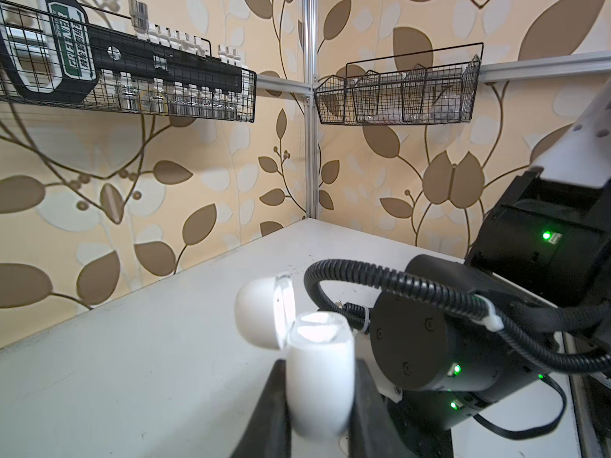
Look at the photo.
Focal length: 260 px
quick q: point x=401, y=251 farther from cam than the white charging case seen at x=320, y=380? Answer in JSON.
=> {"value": true}
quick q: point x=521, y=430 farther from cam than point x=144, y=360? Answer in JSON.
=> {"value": false}
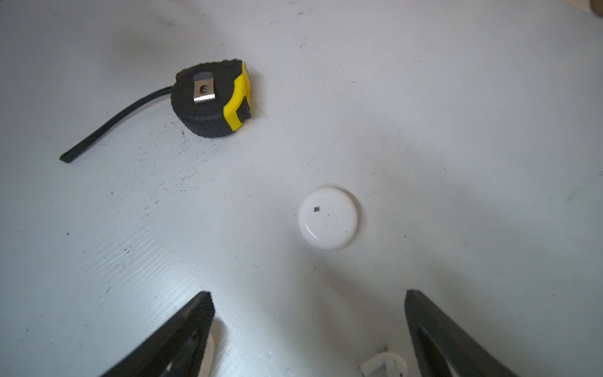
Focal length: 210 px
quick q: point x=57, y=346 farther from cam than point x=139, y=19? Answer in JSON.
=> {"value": false}
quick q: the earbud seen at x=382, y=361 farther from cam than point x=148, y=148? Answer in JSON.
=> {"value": false}
